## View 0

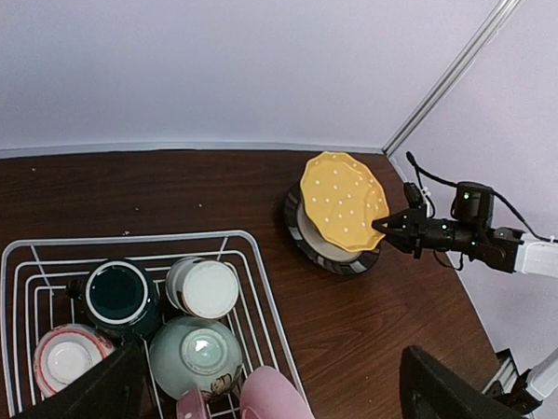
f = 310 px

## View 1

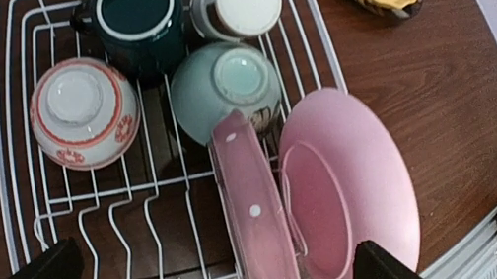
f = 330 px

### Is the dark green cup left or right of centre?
left

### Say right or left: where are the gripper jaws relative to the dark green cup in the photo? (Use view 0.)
right

